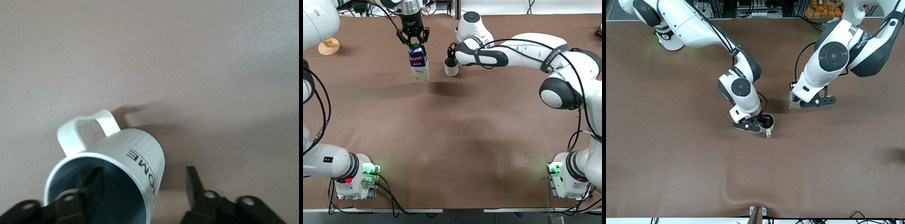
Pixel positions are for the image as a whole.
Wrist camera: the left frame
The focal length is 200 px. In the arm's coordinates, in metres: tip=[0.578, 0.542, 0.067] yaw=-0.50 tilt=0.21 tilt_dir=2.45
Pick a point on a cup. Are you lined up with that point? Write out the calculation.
Cup: at (110, 174)
Going straight down, the gripper lands at: (156, 154)
Offset right in the picture ≈ -0.031 m
Offset up in the picture ≈ -0.003 m
Picture right, in the arm's axes = (cos(yaw), sin(yaw)) = (cos(-0.50), sin(-0.50)) = (0.878, -0.479)
Picture up, in the arm's axes = (-sin(yaw), cos(yaw)) = (0.479, 0.878)
Move = offset right × picture right + offset up × picture up = -0.031 × (0.878, -0.479) + (-0.003) × (0.479, 0.878) = (-0.029, 0.012) m
New position = tip + move = (0.578, 0.542) + (-0.029, 0.012) = (0.549, 0.554) m
Length of the move = √((-0.029)² + 0.012²) = 0.031 m
Lined up (within 0.02 m)? 0.031 ≥ 0.02, so no
